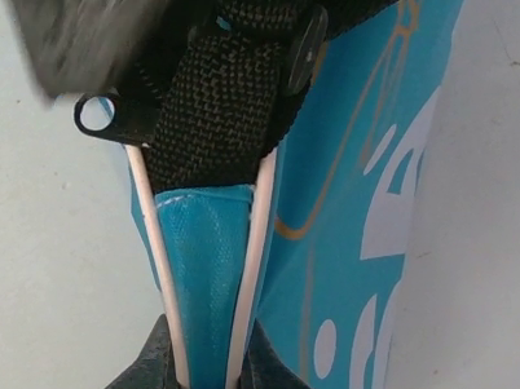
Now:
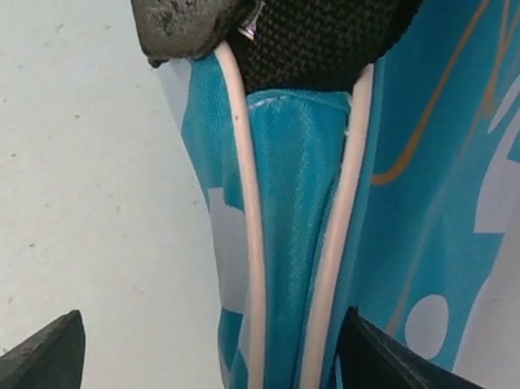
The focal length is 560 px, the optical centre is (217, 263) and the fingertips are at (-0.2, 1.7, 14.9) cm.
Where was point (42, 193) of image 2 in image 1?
out of view
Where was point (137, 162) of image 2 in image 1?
[79, 140]
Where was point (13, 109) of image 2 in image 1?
out of view
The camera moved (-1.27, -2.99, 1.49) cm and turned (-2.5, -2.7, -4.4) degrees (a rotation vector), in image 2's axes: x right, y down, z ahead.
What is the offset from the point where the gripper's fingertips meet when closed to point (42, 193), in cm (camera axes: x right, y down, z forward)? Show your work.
Match in image 1: out of view, so can't triangulate
Depth by eye ≈ 25.7 cm
Right of the camera = (x - centre x) * depth / focal length = (42 - 217) * 25.7 / 560 = -8.0 cm
Down from the camera = (y - centre y) * depth / focal length = (193 - 263) * 25.7 / 560 = -3.2 cm
From the fingertips = (right, down, depth) - fingertips = (-8.0, -3.2, 25.7) - (-0.2, 1.7, 14.9) = (-7.8, -4.9, 10.8) cm
Between the fingers? no
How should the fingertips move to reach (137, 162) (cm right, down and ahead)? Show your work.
Match in image 1: (79, 140)
Lens distortion: small
Without the rotation = (79, 140) rotated by (2.5, 2.7, 4.4) degrees = (116, 106)
Shift in y = 106 - 162 = -56 px
Pixels from centre = 106 - 263 = -157 px
Depth = (focal length * move down - pixels from centre * move ahead) / shift = (560 * (-2.99) - (-157) * 1.49) / (-56) = (-1674.4 - (-233.93)) / (-56) = -1440.47 / (-56) = 25.7 cm
Right of the camera = (x - centre x) * depth / focal length = (137 - 217) * 25.7 / 560 = -3.7 cm
Down from the camera = (y - centre y) * depth / focal length = (162 - 263) * 25.7 / 560 = -4.6 cm
From the fingertips = (right, down, depth) - fingertips = (-3.7, -4.6, 25.7) - (-0.2, 1.7, 14.9) = (-3.5, -6.3, 10.8) cm
Between the fingers? no
